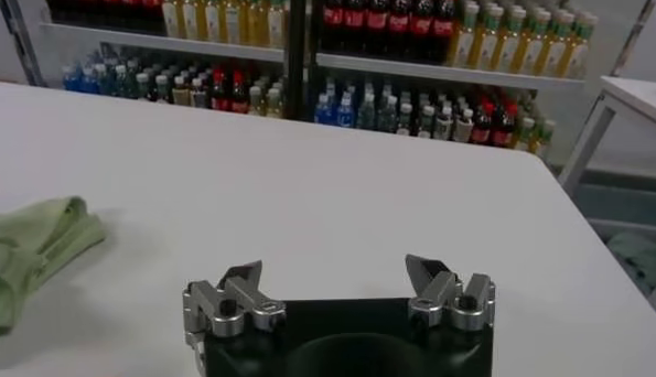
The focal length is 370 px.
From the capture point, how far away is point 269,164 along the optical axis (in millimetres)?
490

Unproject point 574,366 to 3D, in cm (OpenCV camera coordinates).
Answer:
(19.4, 14.0, 28.6)

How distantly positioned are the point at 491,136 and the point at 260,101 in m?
0.841

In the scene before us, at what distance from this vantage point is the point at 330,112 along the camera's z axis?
132.3 cm

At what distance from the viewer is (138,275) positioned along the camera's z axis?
32.3 centimetres

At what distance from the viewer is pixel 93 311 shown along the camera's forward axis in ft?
0.948

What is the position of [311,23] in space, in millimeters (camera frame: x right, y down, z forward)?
(-52, -509, 1127)

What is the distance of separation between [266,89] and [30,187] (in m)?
1.039

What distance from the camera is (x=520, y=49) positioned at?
115.7cm

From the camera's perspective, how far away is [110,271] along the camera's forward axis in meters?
0.322

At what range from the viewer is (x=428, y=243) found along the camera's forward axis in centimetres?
39.0

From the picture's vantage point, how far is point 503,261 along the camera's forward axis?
0.376 m

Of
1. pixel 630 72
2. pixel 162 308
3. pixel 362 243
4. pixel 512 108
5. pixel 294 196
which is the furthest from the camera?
pixel 630 72

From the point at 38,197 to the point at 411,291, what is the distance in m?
0.407

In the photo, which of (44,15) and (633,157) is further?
(633,157)

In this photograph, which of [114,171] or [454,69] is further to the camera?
[454,69]

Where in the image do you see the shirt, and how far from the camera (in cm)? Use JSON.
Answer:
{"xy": [14, 257], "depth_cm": 29.9}

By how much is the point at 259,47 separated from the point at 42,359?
1.141 meters
